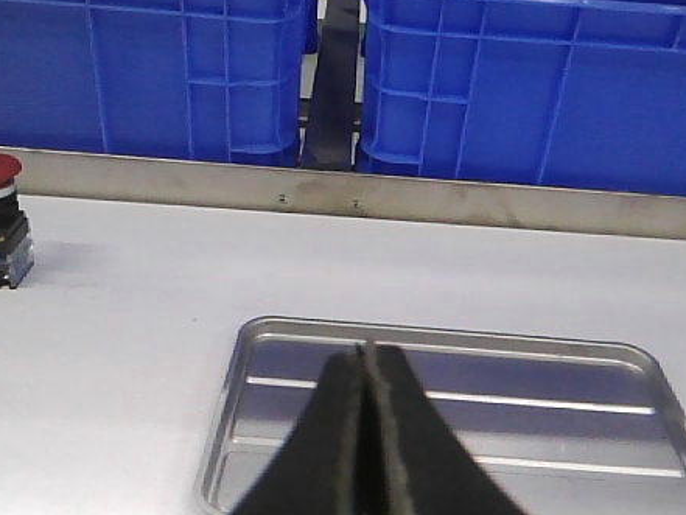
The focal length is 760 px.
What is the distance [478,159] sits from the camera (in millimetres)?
580

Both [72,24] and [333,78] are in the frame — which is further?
[333,78]

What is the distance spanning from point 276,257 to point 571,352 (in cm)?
20.4

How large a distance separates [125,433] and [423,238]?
10.67 inches

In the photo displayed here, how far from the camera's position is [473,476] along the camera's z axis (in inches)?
3.18

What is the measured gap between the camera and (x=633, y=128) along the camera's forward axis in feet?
1.822

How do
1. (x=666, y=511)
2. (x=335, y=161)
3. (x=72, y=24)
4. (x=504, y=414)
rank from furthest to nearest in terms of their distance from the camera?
1. (x=335, y=161)
2. (x=72, y=24)
3. (x=504, y=414)
4. (x=666, y=511)

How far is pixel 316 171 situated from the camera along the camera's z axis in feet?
1.900

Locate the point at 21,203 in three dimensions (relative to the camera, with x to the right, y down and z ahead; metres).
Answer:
(-0.241, -0.041, 0.577)

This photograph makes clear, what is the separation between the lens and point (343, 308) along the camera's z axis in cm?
48.2

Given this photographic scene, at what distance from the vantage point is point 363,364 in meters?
0.109

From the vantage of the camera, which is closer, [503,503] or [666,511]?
[503,503]

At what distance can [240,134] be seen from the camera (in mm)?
574

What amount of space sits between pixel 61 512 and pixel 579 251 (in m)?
0.390

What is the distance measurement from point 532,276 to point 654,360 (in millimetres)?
114

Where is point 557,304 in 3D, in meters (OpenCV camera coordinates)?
(0.140, 0.030, 0.503)

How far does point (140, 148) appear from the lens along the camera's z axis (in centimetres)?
58.5

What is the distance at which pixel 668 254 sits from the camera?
0.571m

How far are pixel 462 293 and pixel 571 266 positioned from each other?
94 mm

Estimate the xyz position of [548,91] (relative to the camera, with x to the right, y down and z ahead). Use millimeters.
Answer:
(147, -119, 540)

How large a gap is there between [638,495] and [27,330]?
33.1 centimetres

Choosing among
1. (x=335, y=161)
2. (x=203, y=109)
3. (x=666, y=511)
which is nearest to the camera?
(x=666, y=511)

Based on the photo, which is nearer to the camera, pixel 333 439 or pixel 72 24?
pixel 333 439
